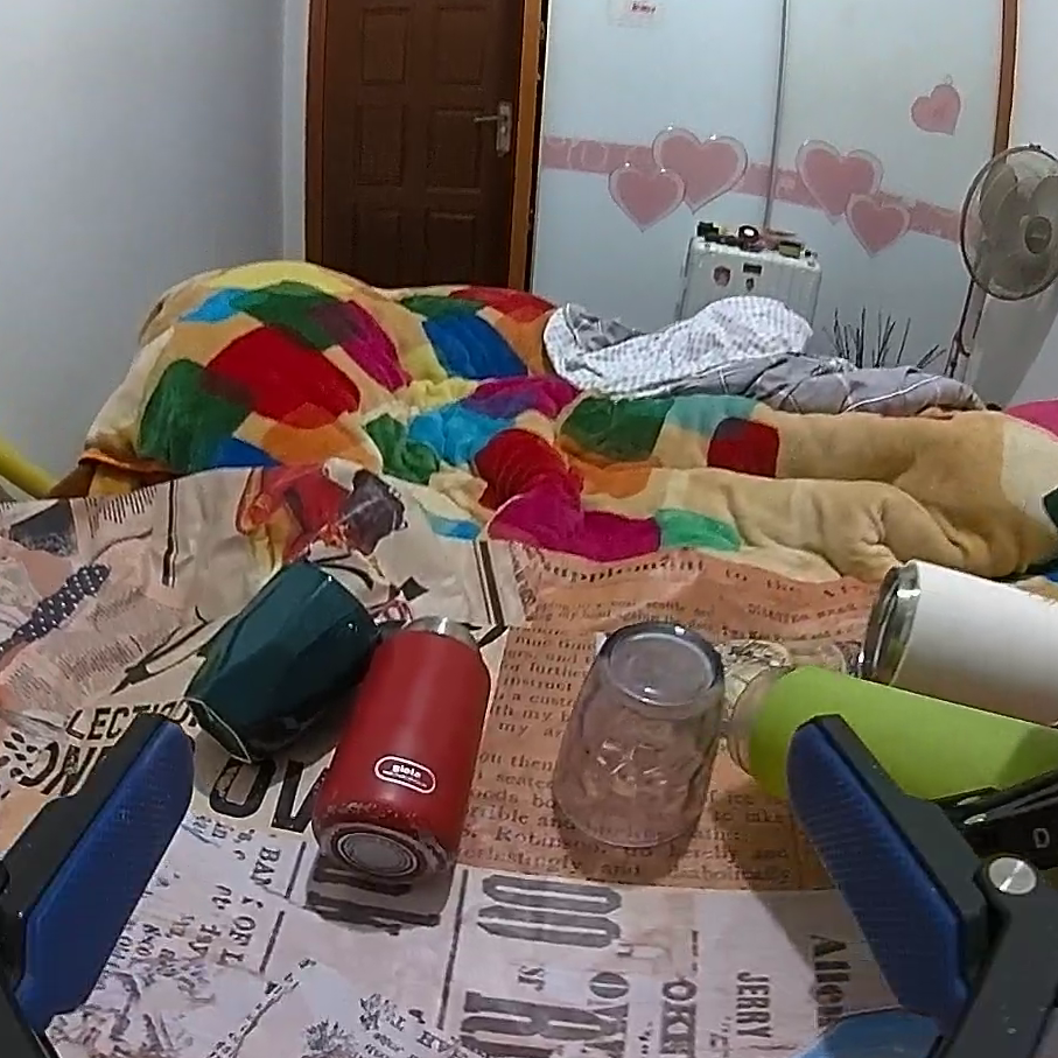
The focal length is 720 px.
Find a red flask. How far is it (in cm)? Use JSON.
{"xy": [393, 790], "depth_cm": 25.5}
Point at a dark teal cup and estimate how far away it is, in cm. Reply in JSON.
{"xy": [302, 643], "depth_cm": 32.3}
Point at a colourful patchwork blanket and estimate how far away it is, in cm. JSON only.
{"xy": [270, 364], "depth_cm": 76.4}
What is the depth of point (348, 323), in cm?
89.6
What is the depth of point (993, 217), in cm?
132.5
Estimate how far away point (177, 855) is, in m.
0.279
